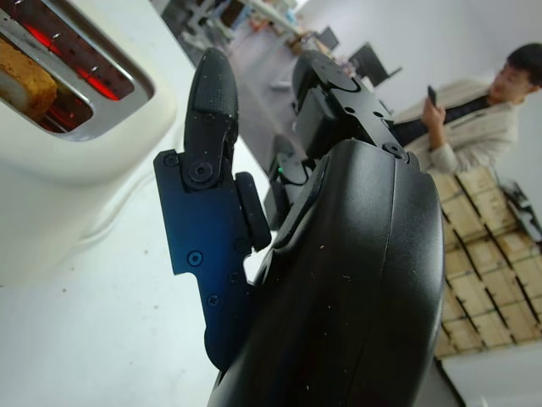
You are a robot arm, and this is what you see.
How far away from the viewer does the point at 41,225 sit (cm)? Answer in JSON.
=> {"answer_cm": 14.1}
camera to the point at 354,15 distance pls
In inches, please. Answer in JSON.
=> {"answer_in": 126.9}
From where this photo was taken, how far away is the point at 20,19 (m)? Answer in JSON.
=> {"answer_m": 0.139}
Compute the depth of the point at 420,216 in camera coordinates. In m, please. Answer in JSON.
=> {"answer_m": 0.067}
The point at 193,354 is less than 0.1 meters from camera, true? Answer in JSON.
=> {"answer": false}
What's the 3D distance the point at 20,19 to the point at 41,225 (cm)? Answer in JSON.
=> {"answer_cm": 11.9}
